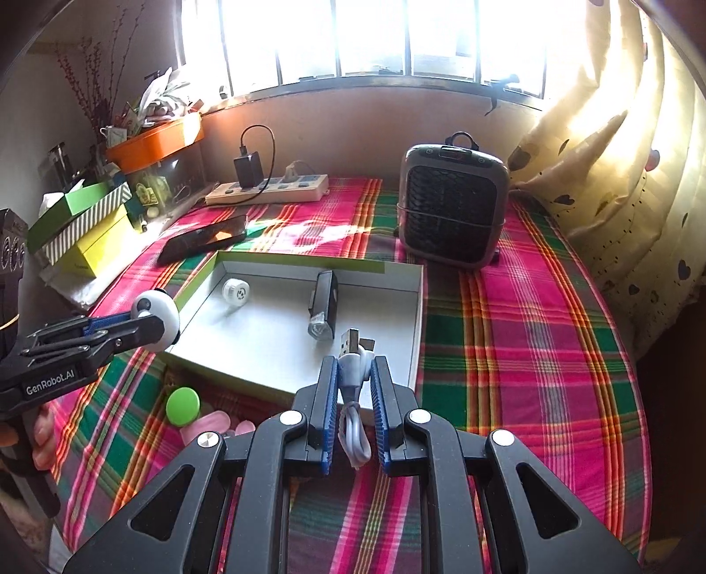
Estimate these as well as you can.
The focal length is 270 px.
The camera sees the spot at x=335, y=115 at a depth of 18.7 inches.
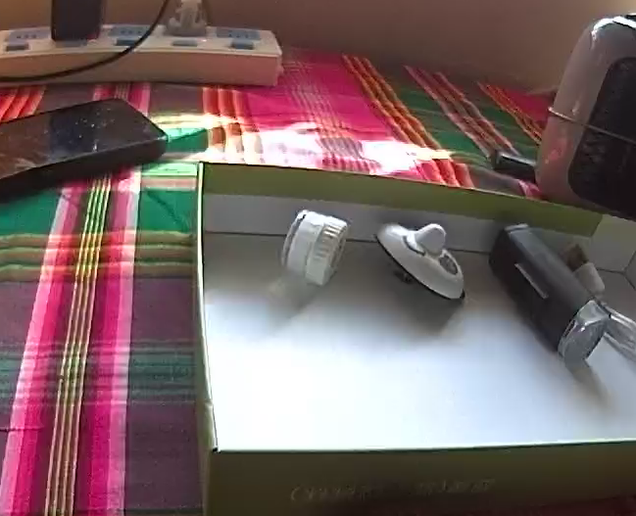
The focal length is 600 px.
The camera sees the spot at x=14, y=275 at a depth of 8.7 inches.
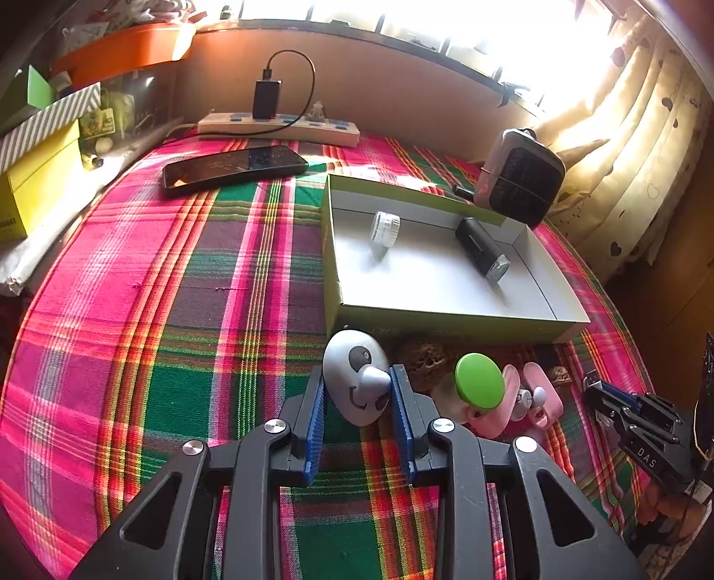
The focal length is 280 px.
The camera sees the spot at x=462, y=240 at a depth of 9.9 inches.
